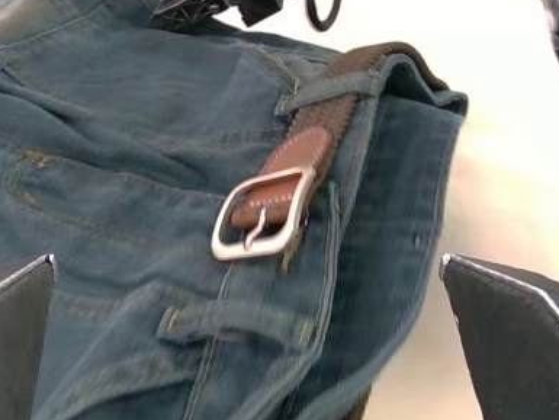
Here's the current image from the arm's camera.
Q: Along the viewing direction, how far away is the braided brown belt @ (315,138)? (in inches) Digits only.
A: 9.9
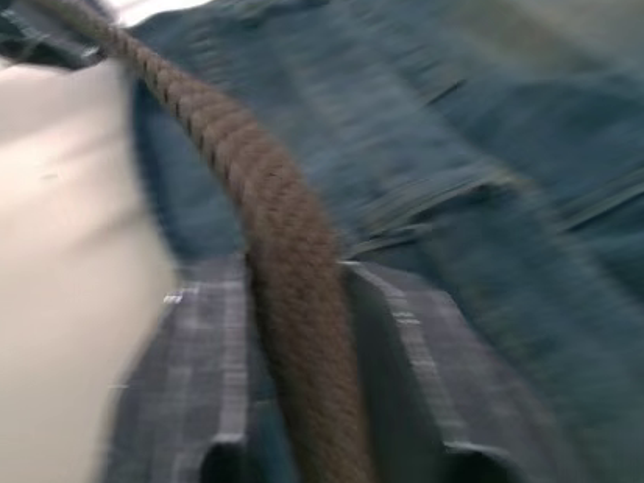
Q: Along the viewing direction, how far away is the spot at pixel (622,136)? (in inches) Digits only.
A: 9.8
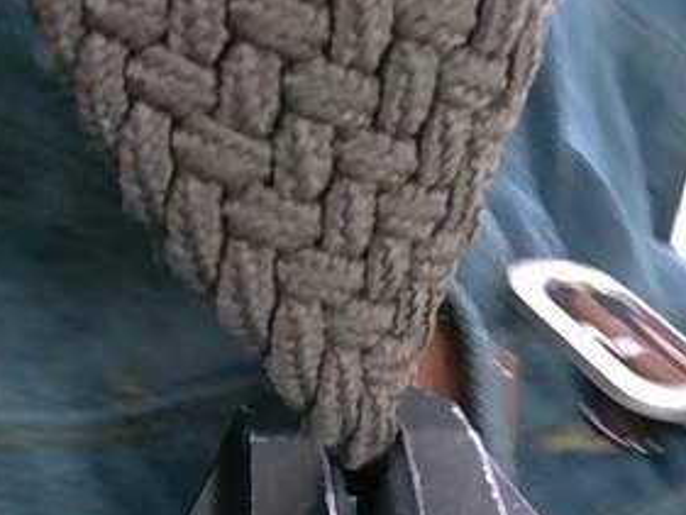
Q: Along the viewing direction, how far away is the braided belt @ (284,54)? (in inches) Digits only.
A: 2.8
